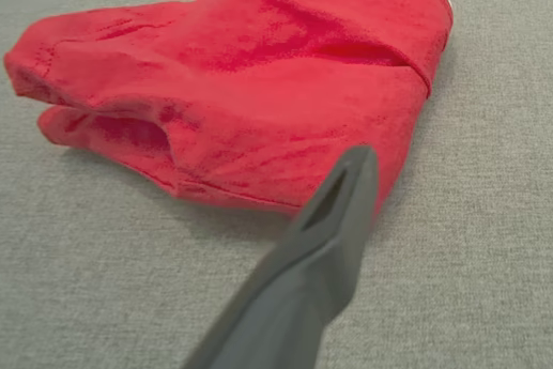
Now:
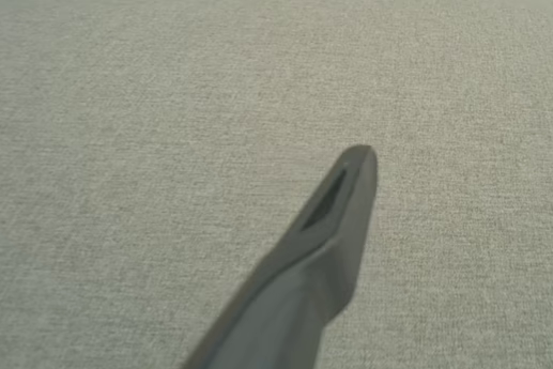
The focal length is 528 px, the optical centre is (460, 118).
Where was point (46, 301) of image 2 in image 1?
out of view
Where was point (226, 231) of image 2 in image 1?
[186, 225]
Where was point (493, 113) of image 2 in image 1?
[477, 87]
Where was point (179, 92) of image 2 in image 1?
hidden
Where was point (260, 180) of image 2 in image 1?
hidden
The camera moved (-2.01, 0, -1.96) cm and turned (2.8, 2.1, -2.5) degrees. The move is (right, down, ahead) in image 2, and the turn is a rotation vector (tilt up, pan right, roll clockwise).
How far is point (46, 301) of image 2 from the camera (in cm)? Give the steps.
Same point in image 1: out of view, so can't triangulate
Depth ≈ 19.7 cm
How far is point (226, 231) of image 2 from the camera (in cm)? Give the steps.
Same point in image 1: (186, 225)
Lens distortion: small
Corrected for the turn = (186, 225) rotated by (-2.8, -2.1, 2.5) degrees = (153, 242)
Disparity in x = 153 − 226 = -73 px
Pixels from centre = 153 − 460 = -307 px
Depth = (focal length × move right − pixels from centre × move ahead) / disparity = (528 × (-2.01) − (-307) × (-1.96)) / (-73) = (-1061.28 − 601.72) / (-73) = -1663 / (-73) = 22.8 cm
